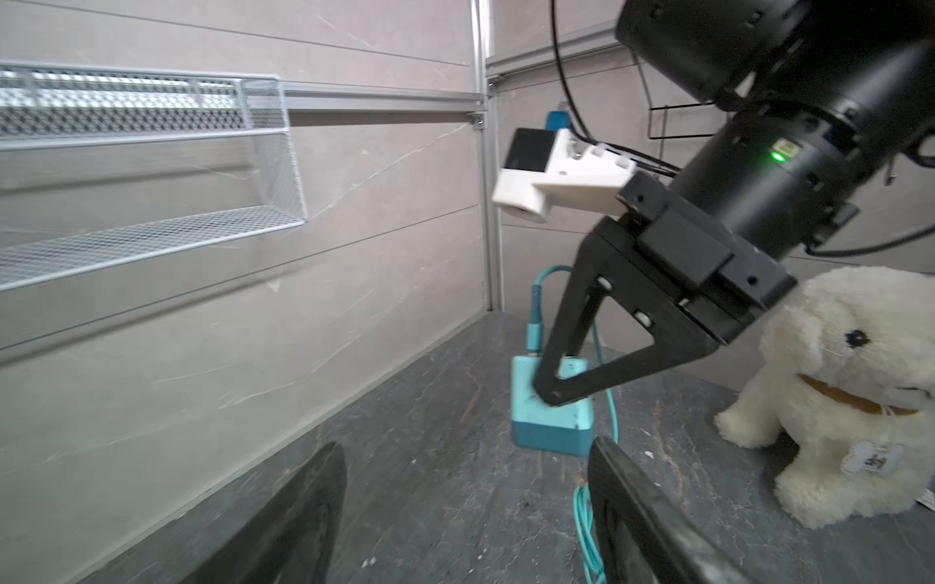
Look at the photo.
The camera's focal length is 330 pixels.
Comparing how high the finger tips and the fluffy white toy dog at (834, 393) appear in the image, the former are lower.
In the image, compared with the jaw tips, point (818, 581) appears lower.
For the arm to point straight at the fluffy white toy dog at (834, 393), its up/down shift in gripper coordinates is 14.0 cm down.
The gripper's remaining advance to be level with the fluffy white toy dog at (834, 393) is 15.9 cm.
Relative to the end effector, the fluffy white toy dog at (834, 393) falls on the right.
